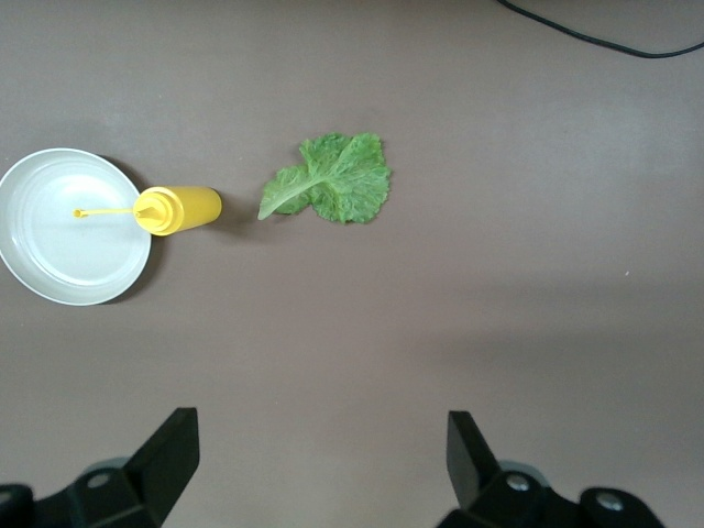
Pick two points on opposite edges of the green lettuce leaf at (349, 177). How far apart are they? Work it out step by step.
Real size ≈ 14.0 cm
Edge pixels: (277, 174), (389, 179)
Size in pixels = √((389 − 277)² + (179 − 174)²) = 112 px
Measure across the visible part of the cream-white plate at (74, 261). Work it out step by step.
Real size ≈ 19.7 cm
Edge pixels: (75, 150), (75, 305)
Size in pixels = 305 − 150 = 155 px
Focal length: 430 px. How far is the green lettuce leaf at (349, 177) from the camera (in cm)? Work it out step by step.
Distance = focal length × real size / size in pixels = 430 × 14.0 / 112 = 53.8 cm
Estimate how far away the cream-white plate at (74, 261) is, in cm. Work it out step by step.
Distance = focal length × real size / size in pixels = 430 × 19.7 / 155 = 54.7 cm
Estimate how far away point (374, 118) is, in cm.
53.3
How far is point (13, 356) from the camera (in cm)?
58.5
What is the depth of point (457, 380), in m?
0.59
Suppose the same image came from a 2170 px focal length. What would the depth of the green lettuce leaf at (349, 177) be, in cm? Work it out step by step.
Distance = focal length × real size / size in pixels = 2170 × 14.0 / 112 = 271.2 cm
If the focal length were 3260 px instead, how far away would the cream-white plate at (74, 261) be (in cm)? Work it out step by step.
Distance = focal length × real size / size in pixels = 3260 × 19.7 / 155 = 414.3 cm
